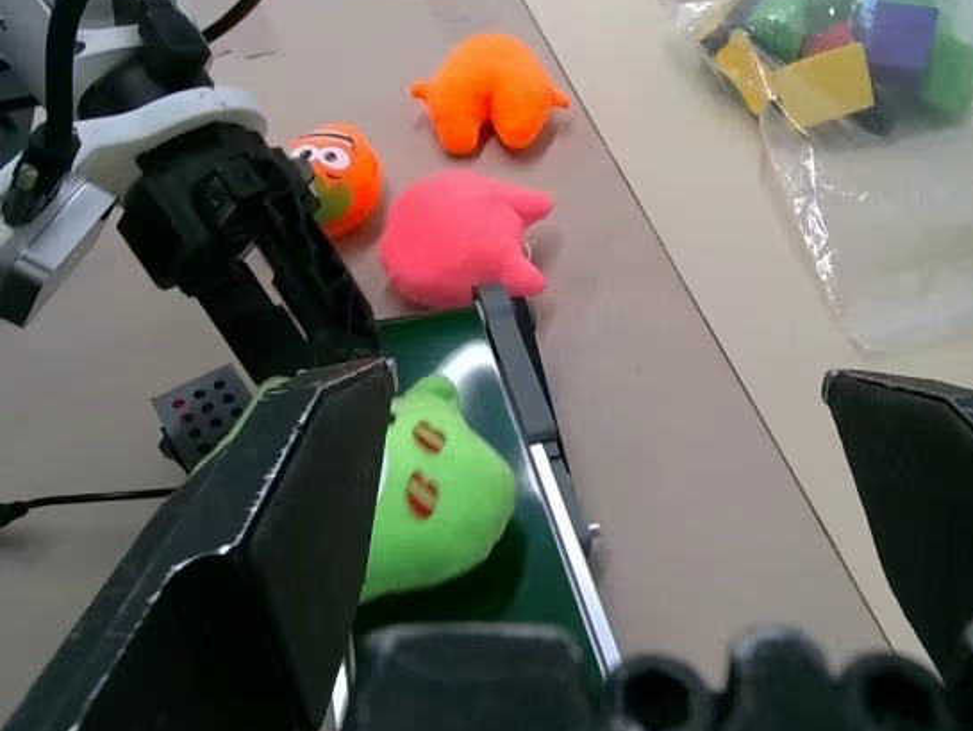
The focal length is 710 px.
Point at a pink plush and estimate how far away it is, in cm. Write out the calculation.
Position in the image: (463, 233)
Opposite edges: (383, 232), (525, 245)
Size in pixels = sqrt((525 - 383)**2 + (245 - 232)**2) = 143 px
Real size ~ 8.2 cm
Depth = focal length * real size / size in pixels = 710 * 8.2 / 143 = 40.7 cm
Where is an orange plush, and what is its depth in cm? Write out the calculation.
Position in the image: (484, 90)
Opposite edges: (449, 53), (527, 147)
Size in pixels = sqrt((527 - 449)**2 + (147 - 53)**2) = 122 px
Real size ~ 9.2 cm
Depth = focal length * real size / size in pixels = 710 * 9.2 / 122 = 53.5 cm
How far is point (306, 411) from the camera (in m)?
0.072
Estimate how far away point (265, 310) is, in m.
0.258
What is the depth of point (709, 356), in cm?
42.1
